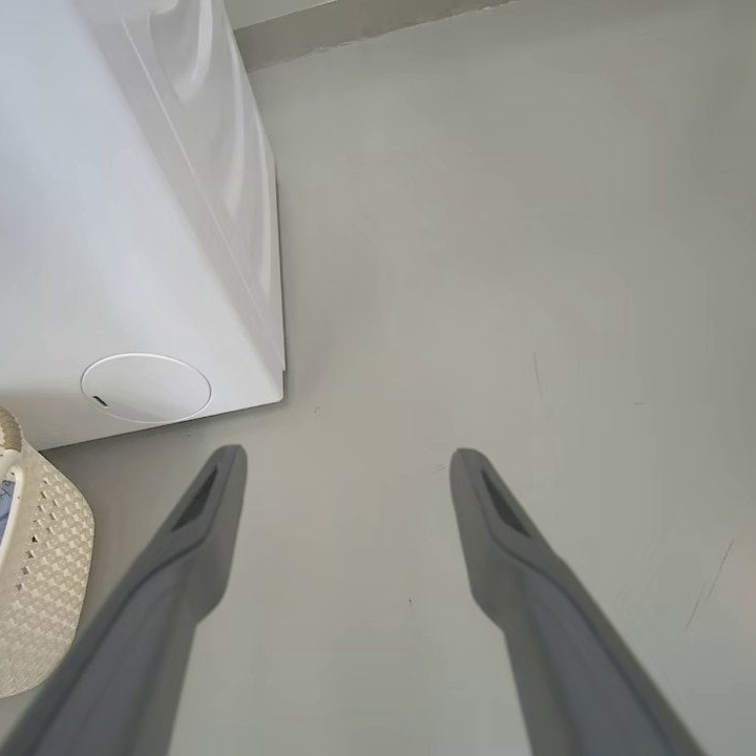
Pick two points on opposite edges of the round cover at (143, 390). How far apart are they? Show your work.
Physical size ~ 10.2 cm
Opposite edges: (82, 390), (211, 390)
Apparent size = 211 - 82 = 129 px
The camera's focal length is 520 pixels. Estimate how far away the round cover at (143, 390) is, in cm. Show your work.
Depth = focal length * physical size / apparent size = 520 * 10.2 / 129 = 41.1 cm
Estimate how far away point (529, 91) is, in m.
0.638
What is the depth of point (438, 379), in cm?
44.4
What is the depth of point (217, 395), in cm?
43.7
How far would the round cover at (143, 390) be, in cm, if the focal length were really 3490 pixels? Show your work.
Depth = focal length * physical size / apparent size = 3490 * 10.2 / 129 = 276.0 cm
